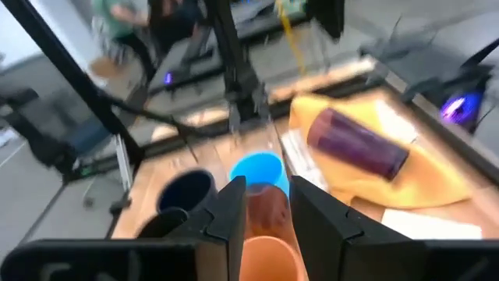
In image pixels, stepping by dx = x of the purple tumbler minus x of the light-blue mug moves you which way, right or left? Right.
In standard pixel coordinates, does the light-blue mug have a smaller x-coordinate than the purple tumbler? Yes.
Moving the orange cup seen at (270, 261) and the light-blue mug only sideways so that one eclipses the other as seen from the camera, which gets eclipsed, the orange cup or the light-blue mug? The light-blue mug.
